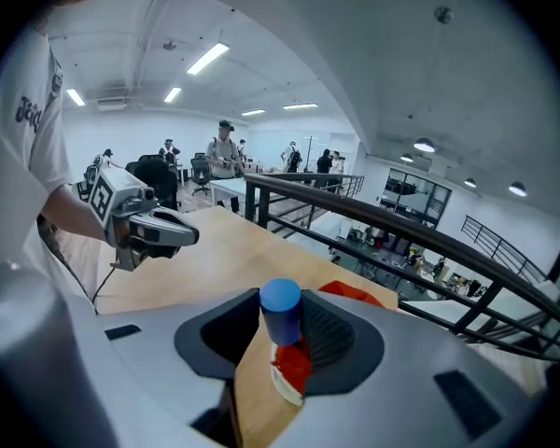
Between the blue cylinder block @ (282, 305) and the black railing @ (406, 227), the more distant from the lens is the black railing.
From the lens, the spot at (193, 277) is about four hundred twenty-six millimetres away.
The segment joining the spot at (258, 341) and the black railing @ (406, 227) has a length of six hundred twenty-six millimetres.
